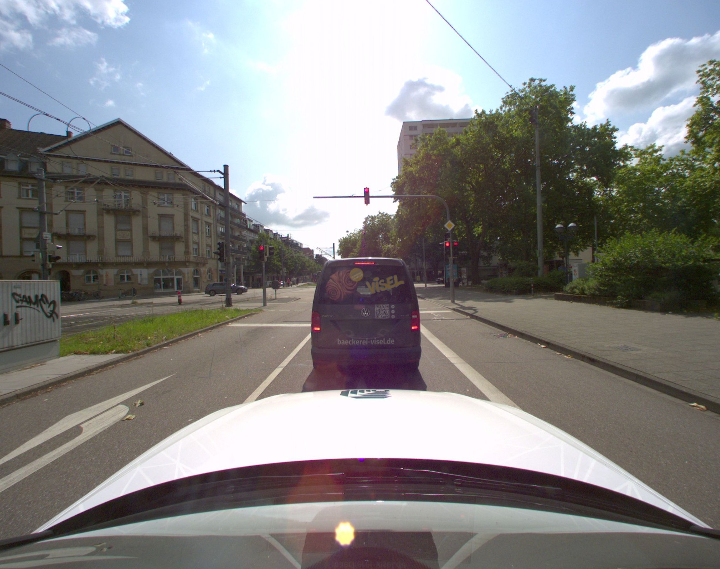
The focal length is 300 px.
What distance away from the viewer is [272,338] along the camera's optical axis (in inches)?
298

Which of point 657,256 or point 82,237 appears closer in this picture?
point 657,256

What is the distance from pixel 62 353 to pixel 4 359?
3.12ft

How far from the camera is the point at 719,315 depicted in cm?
768

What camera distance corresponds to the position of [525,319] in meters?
8.84

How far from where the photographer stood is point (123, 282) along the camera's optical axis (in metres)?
41.6

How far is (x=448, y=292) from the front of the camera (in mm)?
22064

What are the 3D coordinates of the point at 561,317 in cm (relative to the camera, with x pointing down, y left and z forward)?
(96, -589, 885)

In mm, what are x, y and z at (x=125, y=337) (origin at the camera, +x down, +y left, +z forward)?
(1215, 5521, 7131)

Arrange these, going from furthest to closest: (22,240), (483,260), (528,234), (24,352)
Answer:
1. (483,260)
2. (22,240)
3. (528,234)
4. (24,352)

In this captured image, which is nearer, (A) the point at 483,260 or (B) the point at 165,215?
(B) the point at 165,215

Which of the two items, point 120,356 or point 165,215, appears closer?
point 120,356

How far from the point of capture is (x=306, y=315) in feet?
39.2

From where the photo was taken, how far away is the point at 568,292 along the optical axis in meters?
13.3

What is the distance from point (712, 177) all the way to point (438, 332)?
41530 mm

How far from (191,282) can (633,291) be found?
49.2 meters

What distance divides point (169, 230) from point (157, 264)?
16.8 ft

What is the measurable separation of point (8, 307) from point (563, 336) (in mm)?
10110

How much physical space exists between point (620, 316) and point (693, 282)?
3116 millimetres

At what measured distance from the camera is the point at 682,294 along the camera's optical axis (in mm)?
9116

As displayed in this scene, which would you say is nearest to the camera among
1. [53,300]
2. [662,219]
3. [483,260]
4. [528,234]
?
[53,300]

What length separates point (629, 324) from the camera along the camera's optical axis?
736 cm

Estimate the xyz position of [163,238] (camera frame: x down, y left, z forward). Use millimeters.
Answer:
(-6526, 28341, 43263)
